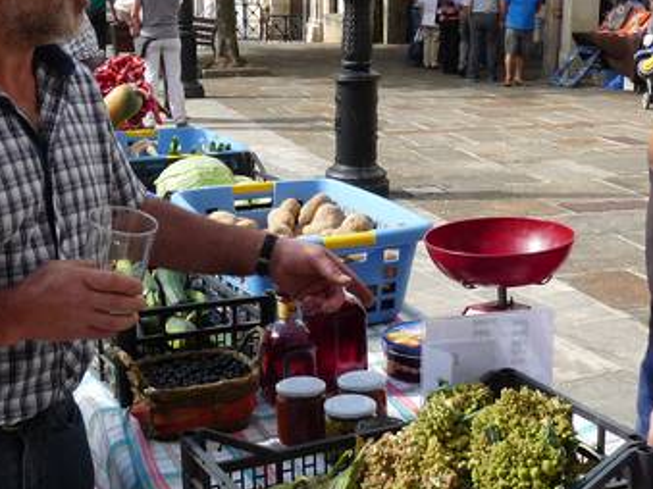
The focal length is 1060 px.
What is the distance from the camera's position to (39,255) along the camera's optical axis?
1932 millimetres

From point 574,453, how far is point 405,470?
1.02ft

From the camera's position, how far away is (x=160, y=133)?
5.45 m

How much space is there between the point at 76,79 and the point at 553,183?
7.87m

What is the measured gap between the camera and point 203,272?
2429mm

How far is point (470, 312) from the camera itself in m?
2.41

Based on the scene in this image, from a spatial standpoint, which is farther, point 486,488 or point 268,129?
point 268,129

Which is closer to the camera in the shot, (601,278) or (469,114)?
(601,278)

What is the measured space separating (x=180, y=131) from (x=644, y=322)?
2.76 m

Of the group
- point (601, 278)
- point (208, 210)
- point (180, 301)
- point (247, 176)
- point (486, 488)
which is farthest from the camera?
point (601, 278)

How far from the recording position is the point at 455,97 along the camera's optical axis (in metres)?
15.9

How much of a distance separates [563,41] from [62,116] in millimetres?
17115

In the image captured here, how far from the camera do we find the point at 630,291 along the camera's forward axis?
644 cm

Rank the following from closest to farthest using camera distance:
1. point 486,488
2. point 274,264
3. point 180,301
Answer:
point 486,488
point 274,264
point 180,301

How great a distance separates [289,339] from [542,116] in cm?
1172

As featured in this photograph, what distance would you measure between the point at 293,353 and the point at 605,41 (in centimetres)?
1512

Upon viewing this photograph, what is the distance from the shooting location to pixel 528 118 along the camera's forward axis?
44.8ft

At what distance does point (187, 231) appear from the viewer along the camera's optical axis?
7.87 ft

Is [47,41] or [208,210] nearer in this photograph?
[47,41]

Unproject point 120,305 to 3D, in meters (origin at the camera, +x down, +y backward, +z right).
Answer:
(0.09, -1.70, -0.32)

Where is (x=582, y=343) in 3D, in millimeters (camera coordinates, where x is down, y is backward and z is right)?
(525, -5584, 1357)

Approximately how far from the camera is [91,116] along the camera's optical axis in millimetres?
2167

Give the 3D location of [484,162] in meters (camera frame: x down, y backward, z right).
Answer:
(-0.83, -10.66, 1.60)
